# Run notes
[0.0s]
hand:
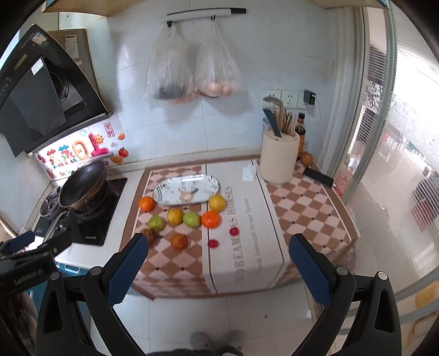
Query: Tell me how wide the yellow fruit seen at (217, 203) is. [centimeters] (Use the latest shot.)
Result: 6.3 cm
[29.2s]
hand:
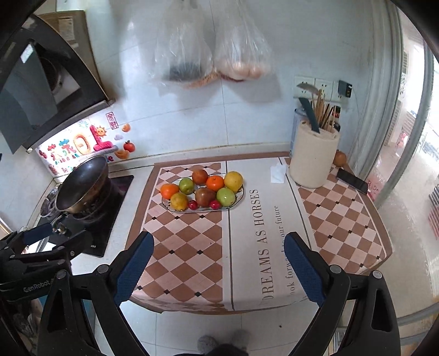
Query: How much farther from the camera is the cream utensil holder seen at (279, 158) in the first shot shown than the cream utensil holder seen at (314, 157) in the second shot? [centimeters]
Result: 14.8 cm
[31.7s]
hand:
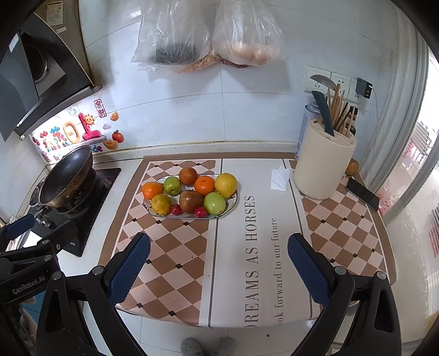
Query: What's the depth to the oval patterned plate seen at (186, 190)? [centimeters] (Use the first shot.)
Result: 69.5 cm
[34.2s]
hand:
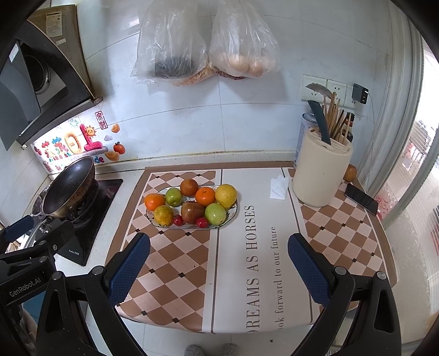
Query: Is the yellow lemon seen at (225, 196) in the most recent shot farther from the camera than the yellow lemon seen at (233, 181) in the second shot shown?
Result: no
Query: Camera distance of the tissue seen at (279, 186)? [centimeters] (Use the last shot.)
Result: 50.8 cm
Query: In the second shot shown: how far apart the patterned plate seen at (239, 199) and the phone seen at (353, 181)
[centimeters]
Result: 48.3 cm
